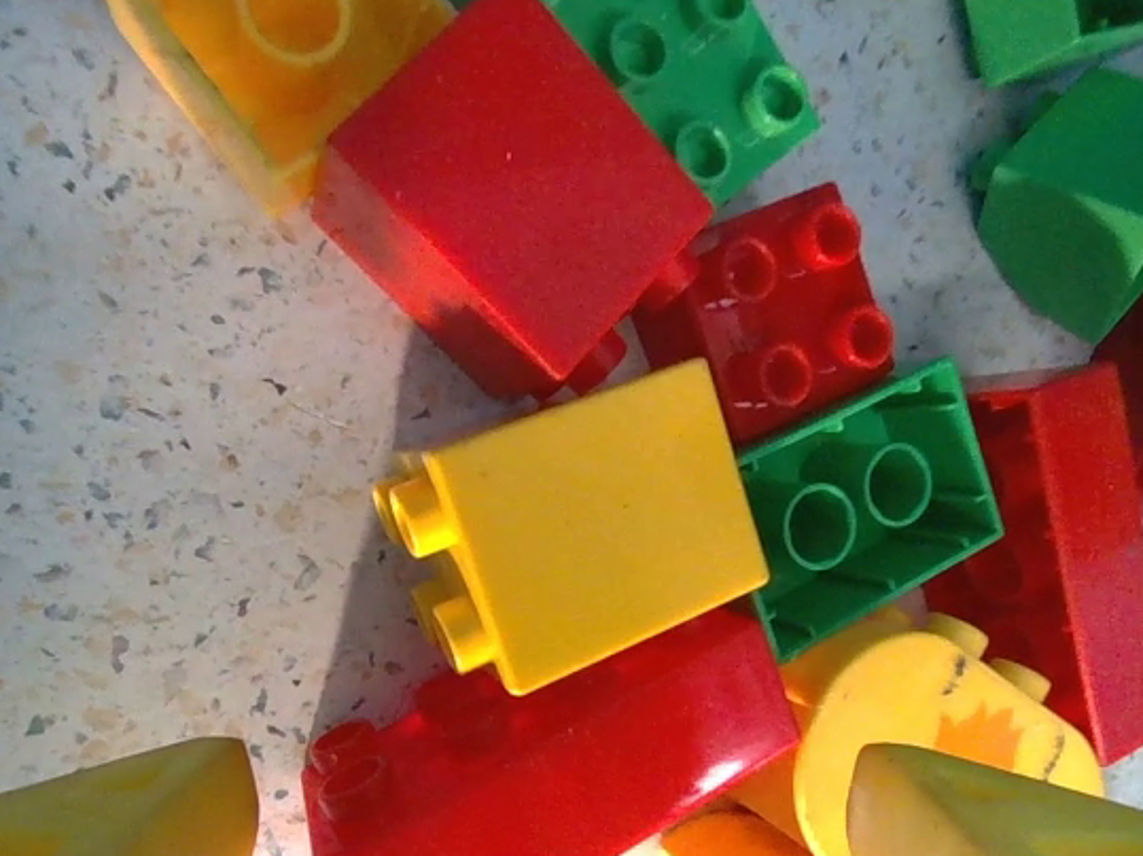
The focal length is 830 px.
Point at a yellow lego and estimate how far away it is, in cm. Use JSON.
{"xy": [584, 526], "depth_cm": 10.1}
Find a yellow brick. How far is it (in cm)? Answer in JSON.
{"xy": [268, 60], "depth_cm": 9.8}
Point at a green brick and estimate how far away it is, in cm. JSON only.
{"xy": [870, 496], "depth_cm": 12.5}
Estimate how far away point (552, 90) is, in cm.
9.8
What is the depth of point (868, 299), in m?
0.13
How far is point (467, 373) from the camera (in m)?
0.13
